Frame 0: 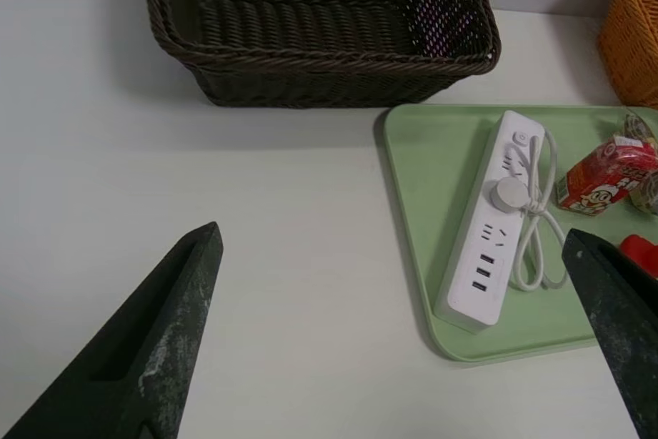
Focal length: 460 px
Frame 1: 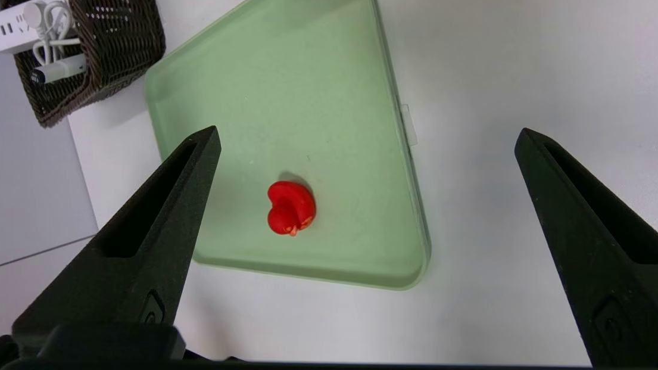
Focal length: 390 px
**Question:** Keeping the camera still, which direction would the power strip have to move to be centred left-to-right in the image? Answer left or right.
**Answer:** right

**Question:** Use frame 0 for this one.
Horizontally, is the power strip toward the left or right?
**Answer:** right

